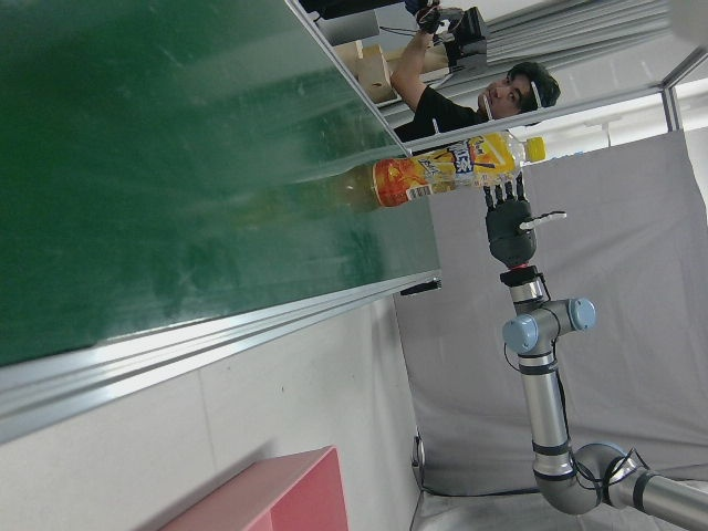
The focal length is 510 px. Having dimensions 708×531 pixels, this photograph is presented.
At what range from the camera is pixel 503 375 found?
1.57m

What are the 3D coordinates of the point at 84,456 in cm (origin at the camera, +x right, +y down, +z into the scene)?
(-21.1, 14.9, 39.7)

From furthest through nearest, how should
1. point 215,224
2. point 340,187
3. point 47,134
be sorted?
1. point 340,187
2. point 215,224
3. point 47,134

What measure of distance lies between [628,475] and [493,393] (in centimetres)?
51.3

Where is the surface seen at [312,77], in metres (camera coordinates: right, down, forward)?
(-0.039, -0.168, 0.459)

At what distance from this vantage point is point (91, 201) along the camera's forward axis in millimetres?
164

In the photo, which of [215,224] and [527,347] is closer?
[215,224]

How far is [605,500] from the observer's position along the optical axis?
1116 mm

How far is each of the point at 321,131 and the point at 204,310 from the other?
278 mm

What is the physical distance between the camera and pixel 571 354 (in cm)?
152.0

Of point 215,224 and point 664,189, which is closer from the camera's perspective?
point 215,224

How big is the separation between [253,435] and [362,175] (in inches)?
13.99

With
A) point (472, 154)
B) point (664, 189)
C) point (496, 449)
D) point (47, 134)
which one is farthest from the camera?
point (496, 449)

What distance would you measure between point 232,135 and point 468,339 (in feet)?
4.65

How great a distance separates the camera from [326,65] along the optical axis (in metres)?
0.52

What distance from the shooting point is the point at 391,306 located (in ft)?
5.21

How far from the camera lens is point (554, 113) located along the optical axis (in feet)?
4.81

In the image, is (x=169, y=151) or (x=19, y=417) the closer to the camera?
(x=19, y=417)

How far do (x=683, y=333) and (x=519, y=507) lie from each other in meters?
0.67

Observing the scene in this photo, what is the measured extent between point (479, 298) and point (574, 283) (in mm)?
278

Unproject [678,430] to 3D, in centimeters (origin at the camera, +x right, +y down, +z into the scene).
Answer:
(92.2, 47.4, 145.2)

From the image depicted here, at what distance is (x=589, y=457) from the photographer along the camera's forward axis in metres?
1.17

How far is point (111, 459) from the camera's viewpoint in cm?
42.1
